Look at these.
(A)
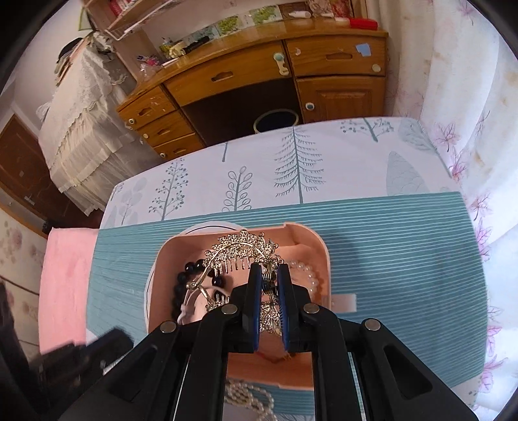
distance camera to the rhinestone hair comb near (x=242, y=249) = 13cm
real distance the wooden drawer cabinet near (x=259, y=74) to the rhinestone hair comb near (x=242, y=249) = 70cm
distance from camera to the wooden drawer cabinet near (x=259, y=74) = 56cm
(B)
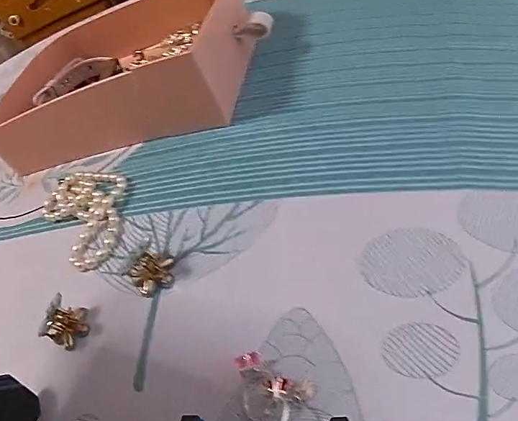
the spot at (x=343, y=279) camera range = 15cm
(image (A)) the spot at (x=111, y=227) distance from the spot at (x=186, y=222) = 23cm
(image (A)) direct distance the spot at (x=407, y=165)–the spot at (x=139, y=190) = 47cm
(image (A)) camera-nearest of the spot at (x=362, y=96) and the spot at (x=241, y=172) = the spot at (x=241, y=172)
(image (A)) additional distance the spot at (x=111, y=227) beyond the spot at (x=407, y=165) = 13cm
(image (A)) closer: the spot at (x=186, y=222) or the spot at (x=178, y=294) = the spot at (x=178, y=294)
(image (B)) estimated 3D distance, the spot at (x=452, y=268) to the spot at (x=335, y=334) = 5cm
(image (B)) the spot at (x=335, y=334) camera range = 14cm
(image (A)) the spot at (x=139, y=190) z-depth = 34cm
